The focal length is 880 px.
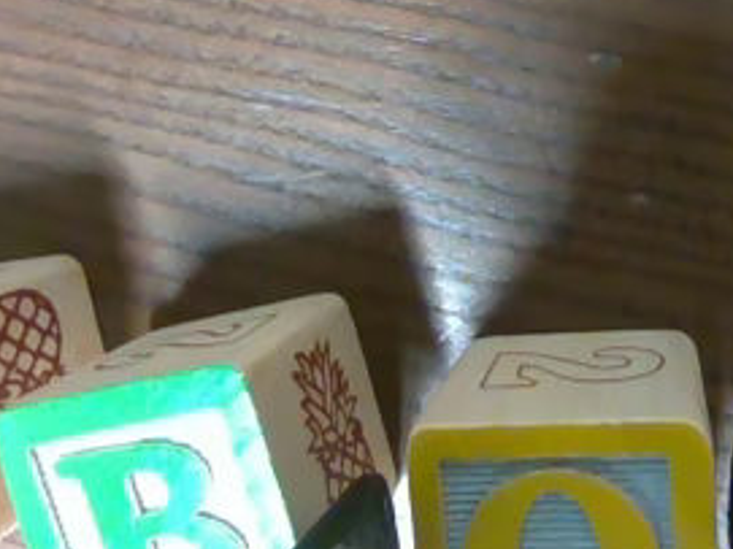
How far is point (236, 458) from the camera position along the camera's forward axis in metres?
0.094

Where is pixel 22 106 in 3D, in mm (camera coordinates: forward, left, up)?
(128, 45, 23)

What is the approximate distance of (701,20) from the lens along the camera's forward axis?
97 millimetres

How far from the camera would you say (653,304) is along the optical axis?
106mm

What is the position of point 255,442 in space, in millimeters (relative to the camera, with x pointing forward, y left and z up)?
(93, 11, -17)

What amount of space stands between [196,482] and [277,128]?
4.6cm

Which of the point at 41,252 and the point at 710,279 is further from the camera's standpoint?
the point at 41,252

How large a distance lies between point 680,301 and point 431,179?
3.5 cm

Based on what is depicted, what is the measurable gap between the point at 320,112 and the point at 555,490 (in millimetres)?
57

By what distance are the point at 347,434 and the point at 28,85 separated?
0.064 metres

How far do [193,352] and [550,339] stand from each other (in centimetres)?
4.1

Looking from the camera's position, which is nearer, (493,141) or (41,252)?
(493,141)

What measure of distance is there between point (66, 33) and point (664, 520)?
97mm

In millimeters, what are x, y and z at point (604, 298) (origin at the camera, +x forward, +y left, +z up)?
(108, -30, -3)

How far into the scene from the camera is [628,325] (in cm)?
10.8

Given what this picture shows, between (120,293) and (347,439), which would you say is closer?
(347,439)

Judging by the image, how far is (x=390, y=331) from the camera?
0.118 m

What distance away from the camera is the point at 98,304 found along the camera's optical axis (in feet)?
0.429

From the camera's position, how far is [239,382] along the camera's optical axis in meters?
0.093

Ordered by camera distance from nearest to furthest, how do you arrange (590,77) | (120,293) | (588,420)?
(588,420), (590,77), (120,293)

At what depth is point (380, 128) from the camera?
0.113m

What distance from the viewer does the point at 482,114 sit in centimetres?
10.8

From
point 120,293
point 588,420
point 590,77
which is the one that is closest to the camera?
point 588,420
